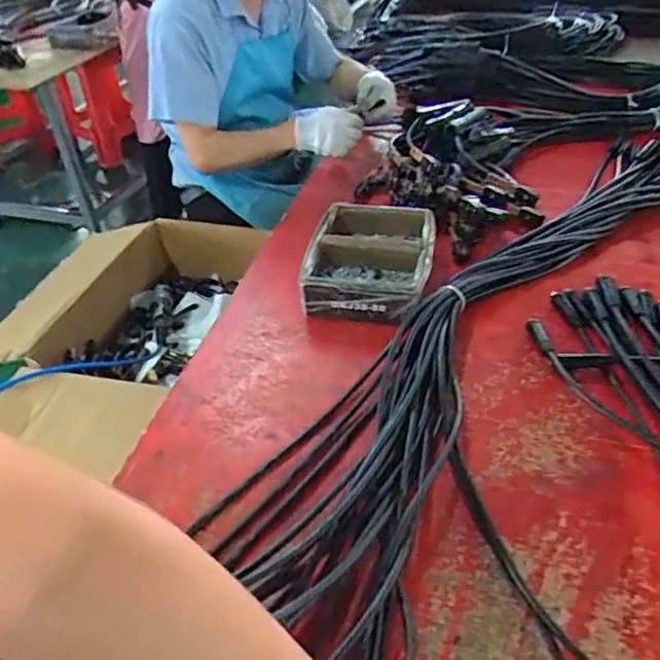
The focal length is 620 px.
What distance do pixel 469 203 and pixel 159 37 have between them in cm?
67.3

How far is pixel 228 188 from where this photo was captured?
4.667ft

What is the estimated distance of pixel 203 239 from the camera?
1379 mm

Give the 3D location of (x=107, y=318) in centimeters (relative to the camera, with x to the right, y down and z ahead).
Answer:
(-45.3, -2.4, 125.5)

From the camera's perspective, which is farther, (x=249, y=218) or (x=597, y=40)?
(x=597, y=40)

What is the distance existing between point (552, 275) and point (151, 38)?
0.87m

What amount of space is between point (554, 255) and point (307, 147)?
605 mm

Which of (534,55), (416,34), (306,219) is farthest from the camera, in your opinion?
(416,34)

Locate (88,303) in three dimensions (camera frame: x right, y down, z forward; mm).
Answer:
(-481, -52, 1231)

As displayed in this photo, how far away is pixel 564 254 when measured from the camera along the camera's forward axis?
1.02 metres

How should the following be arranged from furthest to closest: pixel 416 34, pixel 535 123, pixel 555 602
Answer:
pixel 416 34 → pixel 535 123 → pixel 555 602

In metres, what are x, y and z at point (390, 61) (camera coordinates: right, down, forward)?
(0.176, -0.786, 1.804)

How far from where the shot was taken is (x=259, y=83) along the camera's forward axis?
1314mm

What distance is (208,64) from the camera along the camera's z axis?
1.20 m

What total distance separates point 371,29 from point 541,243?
47.84 inches

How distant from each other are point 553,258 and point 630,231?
0.548 ft

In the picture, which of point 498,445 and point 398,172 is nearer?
point 498,445

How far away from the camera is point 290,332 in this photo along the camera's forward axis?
0.93 meters

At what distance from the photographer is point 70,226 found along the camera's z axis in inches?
103.58

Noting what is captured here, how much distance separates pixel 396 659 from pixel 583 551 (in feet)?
0.74

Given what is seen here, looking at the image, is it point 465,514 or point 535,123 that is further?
point 535,123

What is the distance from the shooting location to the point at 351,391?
818 mm

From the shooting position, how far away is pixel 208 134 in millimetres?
1264
